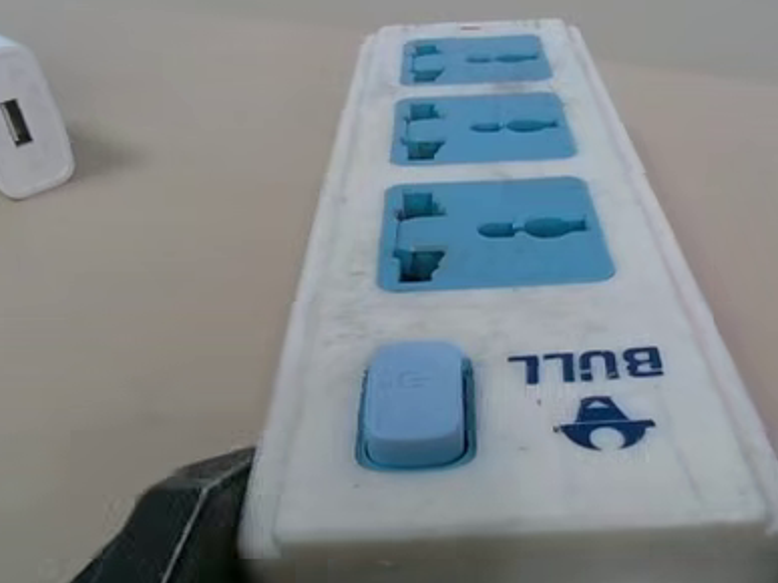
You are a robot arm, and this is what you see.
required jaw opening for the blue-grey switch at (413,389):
0.4 inches
